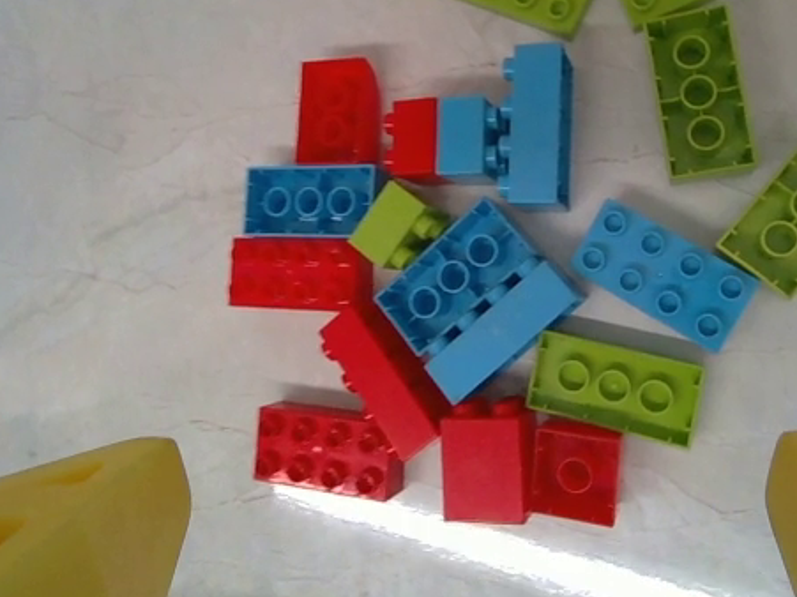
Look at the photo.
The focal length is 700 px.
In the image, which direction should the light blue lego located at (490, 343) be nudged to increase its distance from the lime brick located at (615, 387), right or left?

left

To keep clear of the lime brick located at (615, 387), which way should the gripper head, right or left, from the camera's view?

left

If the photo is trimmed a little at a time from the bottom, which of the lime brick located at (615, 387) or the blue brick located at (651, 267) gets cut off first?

the lime brick

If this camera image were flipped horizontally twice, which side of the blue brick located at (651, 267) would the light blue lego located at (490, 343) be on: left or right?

left

